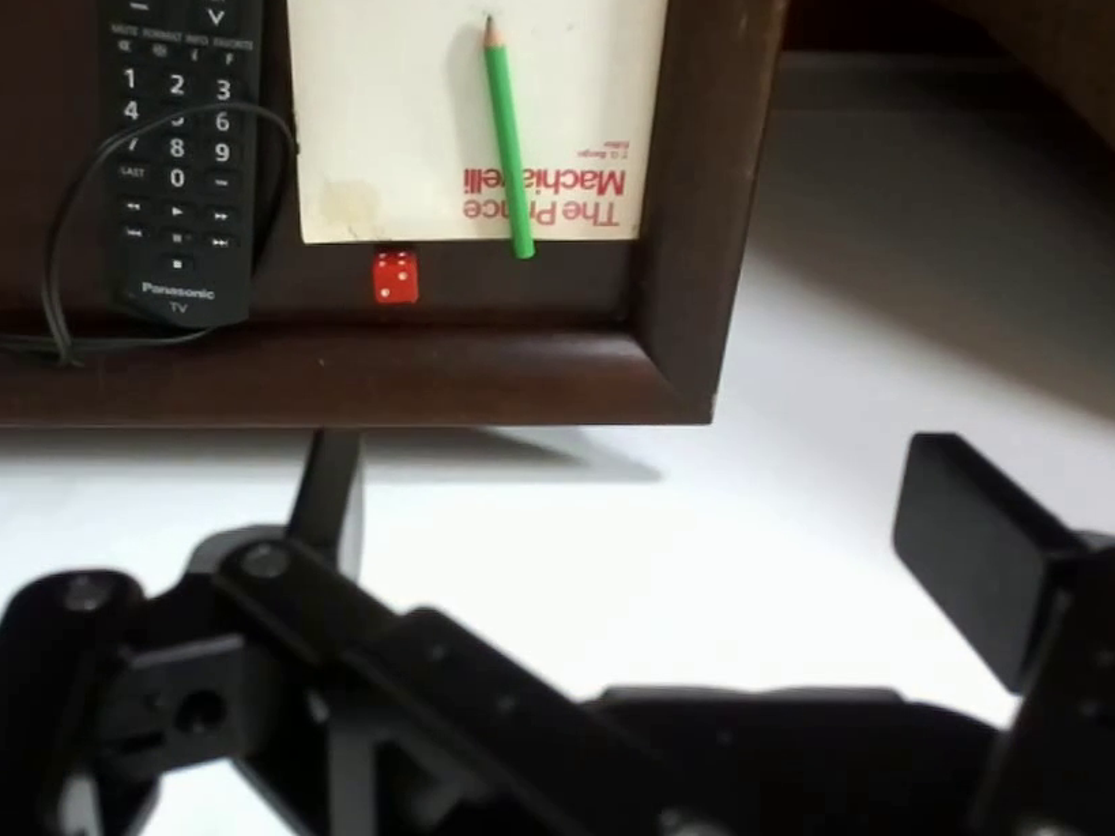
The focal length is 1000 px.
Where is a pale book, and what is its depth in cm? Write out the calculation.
Pixel: (473, 21)
Edge pixels: (292, 55), (658, 55)
Apparent size = 658 - 292 = 366 px
Actual size ~ 12.4 cm
Distance from the camera = focal length * actual size / apparent size = 1000 * 12.4 / 366 = 33.9 cm
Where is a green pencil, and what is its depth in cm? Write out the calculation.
Pixel: (509, 134)
Edge pixels: (489, 17), (525, 259)
Apparent size = sqrt((525 - 489)**2 + (259 - 17)**2) = 245 px
Actual size ~ 8.6 cm
Distance from the camera = focal length * actual size / apparent size = 1000 * 8.6 / 245 = 35.1 cm
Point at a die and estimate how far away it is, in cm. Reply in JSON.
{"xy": [396, 277], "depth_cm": 37.3}
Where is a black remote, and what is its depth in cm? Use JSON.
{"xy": [183, 127], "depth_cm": 32.5}
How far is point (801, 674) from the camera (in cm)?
35.8
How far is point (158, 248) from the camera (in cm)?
34.8
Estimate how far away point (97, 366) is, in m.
0.38
